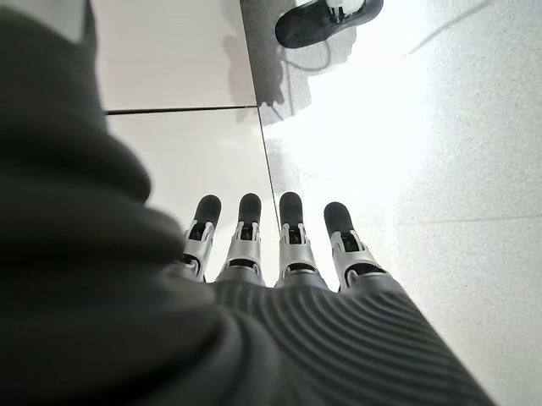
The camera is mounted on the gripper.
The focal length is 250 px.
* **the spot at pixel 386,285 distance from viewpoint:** 7.8 cm.
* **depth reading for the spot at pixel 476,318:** 55.1 cm.
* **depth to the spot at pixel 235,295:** 6.9 cm.
